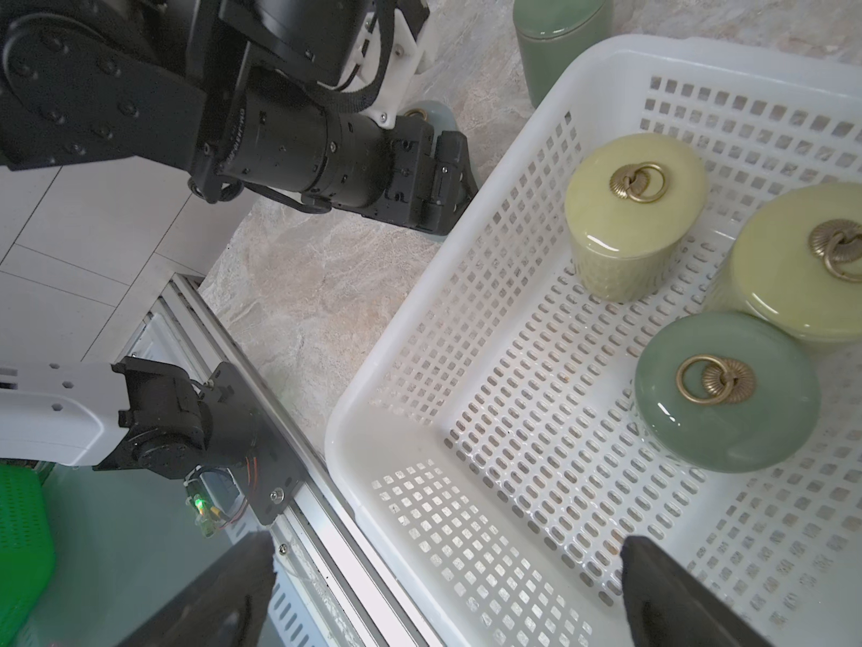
### In which lateral direction, left or right, does the green jar seen at x=724, y=385 sit relative to the gripper?
right

### In which lateral direction, left or right, does the basket seen at x=498, y=466 sit relative to the gripper?
right

### With 200 mm more along my pointing direction, would I still be short of the green jar seen at x=724, y=385?
no

### Give the depth of the basket seen at x=498, y=466 relative to the camera.
about 319 mm

